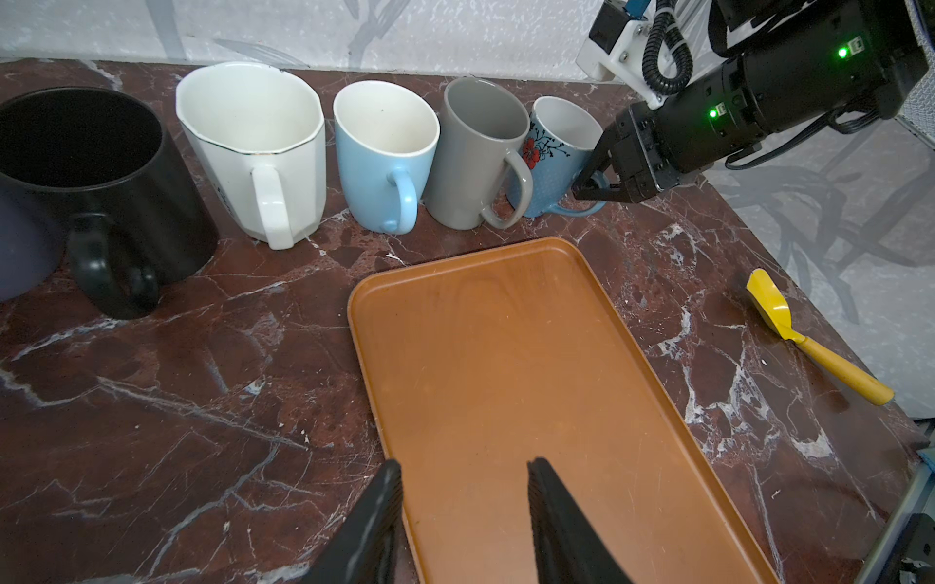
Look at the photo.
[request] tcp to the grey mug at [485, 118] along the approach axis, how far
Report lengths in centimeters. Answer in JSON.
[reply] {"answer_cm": 30.4}
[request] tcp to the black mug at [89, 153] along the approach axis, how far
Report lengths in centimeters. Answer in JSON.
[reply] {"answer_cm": 18.1}
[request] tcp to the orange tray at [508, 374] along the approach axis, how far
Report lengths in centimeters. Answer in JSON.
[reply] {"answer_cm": 17.4}
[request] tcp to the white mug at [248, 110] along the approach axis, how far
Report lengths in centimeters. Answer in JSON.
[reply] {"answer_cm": 21.8}
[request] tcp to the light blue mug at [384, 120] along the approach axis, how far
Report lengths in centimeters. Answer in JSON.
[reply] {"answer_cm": 26.9}
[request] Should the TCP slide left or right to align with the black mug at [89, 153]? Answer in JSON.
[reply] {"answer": "left"}
